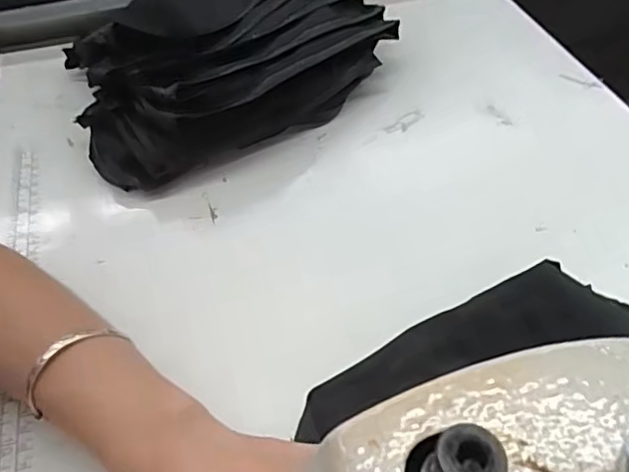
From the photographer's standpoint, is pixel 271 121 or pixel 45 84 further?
pixel 45 84

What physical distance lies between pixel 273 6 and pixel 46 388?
384mm

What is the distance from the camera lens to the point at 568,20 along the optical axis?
6.090 feet

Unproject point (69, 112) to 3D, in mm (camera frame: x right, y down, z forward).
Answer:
(-219, -111, 501)

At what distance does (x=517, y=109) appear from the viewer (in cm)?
48.7

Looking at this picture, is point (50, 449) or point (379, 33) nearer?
point (50, 449)

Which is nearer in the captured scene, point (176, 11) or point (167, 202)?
point (167, 202)

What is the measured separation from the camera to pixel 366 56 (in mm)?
488

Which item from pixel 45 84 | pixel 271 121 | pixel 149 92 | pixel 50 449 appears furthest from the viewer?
pixel 45 84

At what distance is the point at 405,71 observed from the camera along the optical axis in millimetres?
535

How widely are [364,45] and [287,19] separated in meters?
0.075

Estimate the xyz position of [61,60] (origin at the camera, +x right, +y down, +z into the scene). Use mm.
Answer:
(-251, -175, 553)

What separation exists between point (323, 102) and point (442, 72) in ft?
0.429

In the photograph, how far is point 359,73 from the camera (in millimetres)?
488

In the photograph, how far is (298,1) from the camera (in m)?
0.520

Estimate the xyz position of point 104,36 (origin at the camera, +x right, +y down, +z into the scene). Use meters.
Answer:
(-0.174, -0.166, 0.462)

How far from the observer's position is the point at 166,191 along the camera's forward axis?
1.416 ft

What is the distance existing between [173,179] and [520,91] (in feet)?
0.996

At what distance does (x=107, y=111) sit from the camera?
434mm

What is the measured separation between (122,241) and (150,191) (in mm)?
43

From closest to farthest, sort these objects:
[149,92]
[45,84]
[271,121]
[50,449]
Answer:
[50,449] → [149,92] → [271,121] → [45,84]

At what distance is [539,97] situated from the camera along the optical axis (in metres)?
0.493

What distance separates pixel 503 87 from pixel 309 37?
17.5 cm
